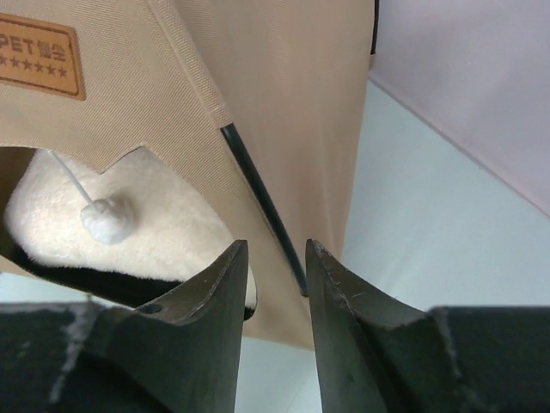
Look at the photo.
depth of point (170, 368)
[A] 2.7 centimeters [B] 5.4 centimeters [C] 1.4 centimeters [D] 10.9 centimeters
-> [B] 5.4 centimeters
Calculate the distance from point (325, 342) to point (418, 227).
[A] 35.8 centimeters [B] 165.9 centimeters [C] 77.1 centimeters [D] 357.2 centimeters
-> [A] 35.8 centimeters
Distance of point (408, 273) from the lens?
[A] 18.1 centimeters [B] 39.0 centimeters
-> [B] 39.0 centimeters
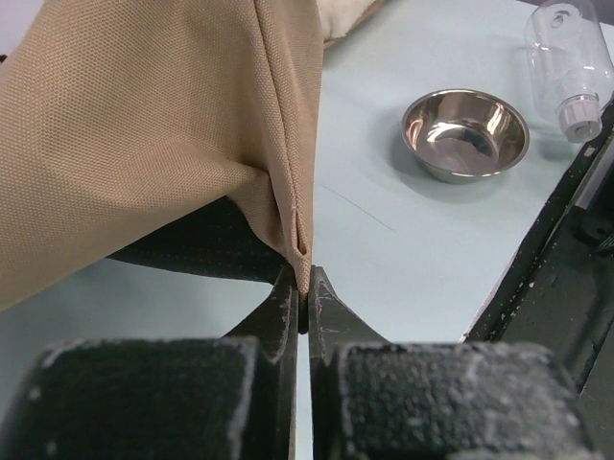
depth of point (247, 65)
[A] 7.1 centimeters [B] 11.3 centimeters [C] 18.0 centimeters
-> [B] 11.3 centimeters
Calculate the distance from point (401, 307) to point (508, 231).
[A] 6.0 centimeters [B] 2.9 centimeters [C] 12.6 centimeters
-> [C] 12.6 centimeters
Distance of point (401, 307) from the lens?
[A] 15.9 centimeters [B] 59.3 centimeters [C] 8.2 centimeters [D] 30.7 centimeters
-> [D] 30.7 centimeters
